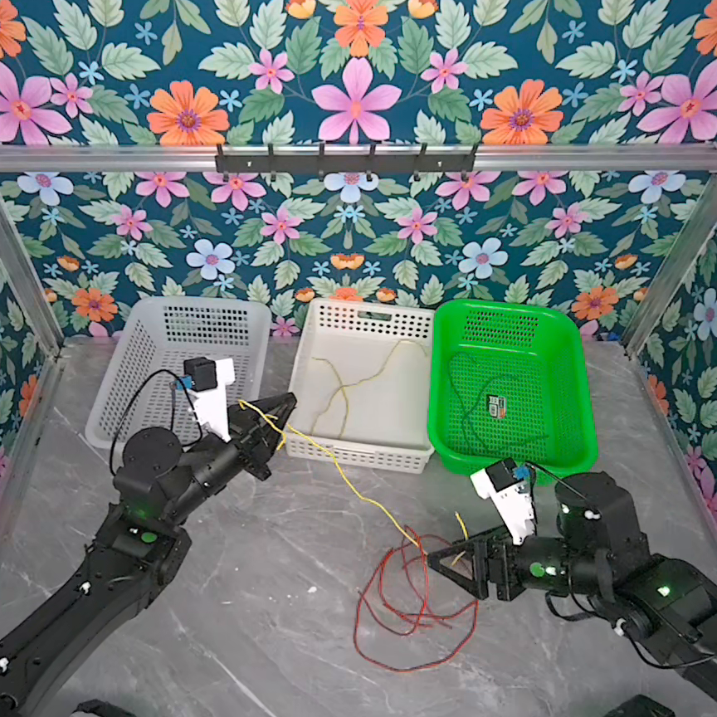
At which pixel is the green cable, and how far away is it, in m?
(465, 417), 1.094 m
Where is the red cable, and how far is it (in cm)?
(374, 577), 91.4 cm
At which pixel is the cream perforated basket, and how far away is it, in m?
(362, 381), 1.153 m
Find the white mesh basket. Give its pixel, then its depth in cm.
(147, 363), 114.8 cm
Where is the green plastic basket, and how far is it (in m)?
(514, 382), 1.153 m
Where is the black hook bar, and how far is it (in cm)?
(270, 162), 93.1 cm
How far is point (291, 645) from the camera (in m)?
0.859
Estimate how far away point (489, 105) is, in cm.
89.7
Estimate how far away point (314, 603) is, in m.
0.890
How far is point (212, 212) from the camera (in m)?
1.042
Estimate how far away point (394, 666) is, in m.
0.831
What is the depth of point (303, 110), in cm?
89.8
